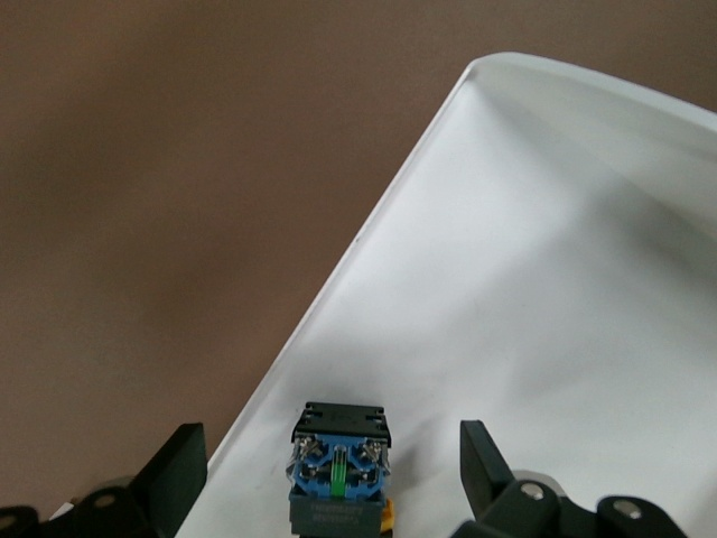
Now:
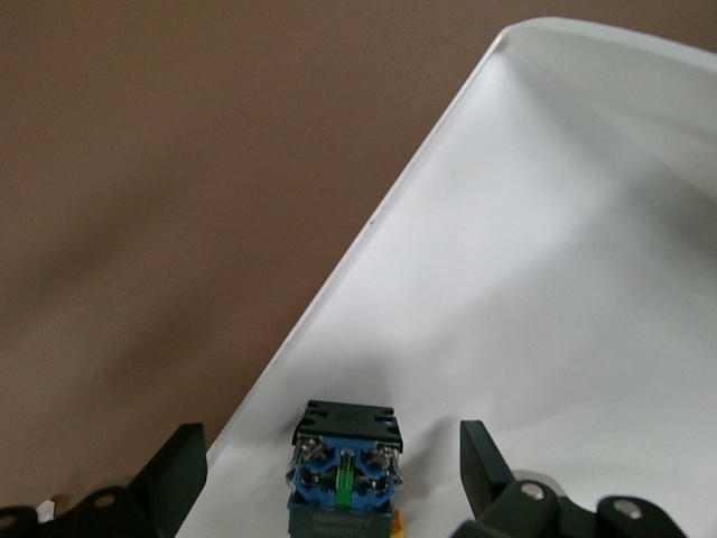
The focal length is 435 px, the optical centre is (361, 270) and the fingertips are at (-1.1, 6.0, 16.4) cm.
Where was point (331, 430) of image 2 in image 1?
[326, 428]
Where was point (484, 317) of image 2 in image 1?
[466, 321]
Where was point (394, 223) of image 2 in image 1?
[379, 239]
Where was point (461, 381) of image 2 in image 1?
[448, 381]
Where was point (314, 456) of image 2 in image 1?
[310, 452]
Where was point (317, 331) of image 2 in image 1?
[313, 338]
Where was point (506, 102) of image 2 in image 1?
[478, 126]
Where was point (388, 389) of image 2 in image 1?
[379, 390]
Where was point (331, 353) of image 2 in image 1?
[324, 359]
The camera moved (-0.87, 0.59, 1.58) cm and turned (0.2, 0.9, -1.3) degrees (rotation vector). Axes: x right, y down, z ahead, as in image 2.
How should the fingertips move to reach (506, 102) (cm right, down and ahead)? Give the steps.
In image 1: (478, 126)
Lens distortion: small
With the camera's turn undone = (478, 126) rotated by (-0.2, -0.9, 1.3) degrees = (474, 131)
Shift in x = 474 - 506 = -32 px
Pixels from centre = 474 - 361 = 113 px
Depth = (focal length · move right - pixels from centre · move ahead) / shift = (435 · (-0.87) - 113 · 1.58) / (-32) = (-378.45 - 178.54) / (-32) = -556.99 / (-32) = 17.4 cm
Right of the camera = (x - centre x) · depth / focal length = (506 - 361) · 17.4 / 435 = 5.8 cm
Down from the camera = (y - centre y) · depth / focal length = (102 - 270) · 17.4 / 435 = -6.7 cm
From the fingertips = (right, down, depth) - fingertips = (5.8, -6.7, 17.4) - (-1.1, 6.0, 16.4) = (6.9, -12.7, 1.0) cm
Is that point where the fingertips would close? no
